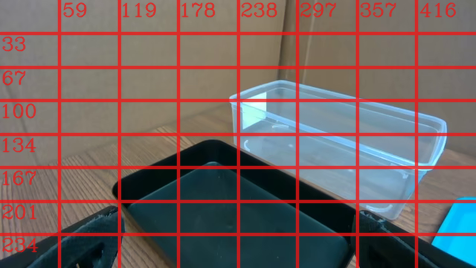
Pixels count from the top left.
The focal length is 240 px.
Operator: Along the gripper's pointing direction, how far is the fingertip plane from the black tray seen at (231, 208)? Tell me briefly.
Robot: 18.6 cm from the fingertips.
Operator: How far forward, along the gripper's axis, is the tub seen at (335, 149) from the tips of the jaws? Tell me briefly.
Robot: Still 21.7 cm.
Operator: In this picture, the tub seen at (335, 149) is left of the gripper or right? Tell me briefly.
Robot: The tub seen at (335, 149)? right.
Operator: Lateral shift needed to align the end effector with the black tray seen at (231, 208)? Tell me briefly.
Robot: Maybe 1.0 cm left.
